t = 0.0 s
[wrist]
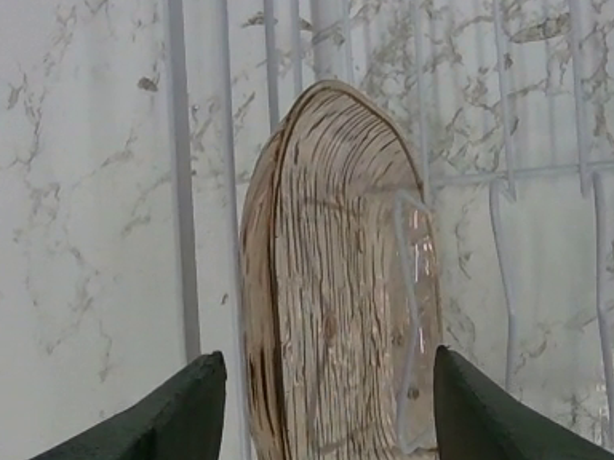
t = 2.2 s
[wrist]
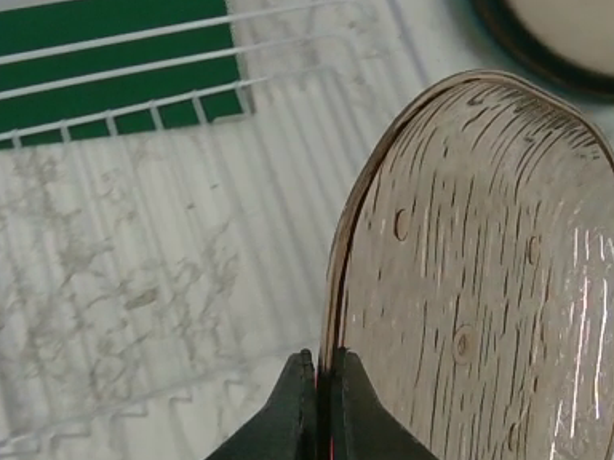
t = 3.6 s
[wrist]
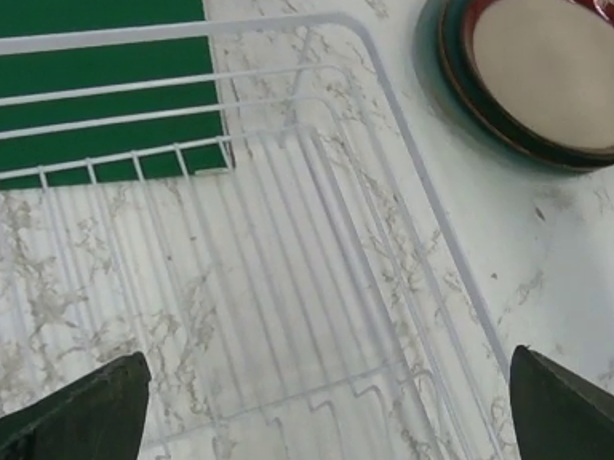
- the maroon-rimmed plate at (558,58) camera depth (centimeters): 56.2
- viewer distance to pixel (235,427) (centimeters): 39.0
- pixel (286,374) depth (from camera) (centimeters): 41.4
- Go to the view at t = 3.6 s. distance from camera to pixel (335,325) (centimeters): 43.8
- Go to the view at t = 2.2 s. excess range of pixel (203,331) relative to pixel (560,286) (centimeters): 20.4
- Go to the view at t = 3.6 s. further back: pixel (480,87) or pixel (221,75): pixel (480,87)
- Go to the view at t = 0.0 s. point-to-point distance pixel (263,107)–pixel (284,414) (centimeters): 19.0
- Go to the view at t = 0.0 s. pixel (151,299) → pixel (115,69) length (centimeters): 11.3
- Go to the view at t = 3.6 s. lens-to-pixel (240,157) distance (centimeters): 47.8
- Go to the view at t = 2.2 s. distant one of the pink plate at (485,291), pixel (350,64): pixel (350,64)
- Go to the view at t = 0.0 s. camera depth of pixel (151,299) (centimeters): 29.8
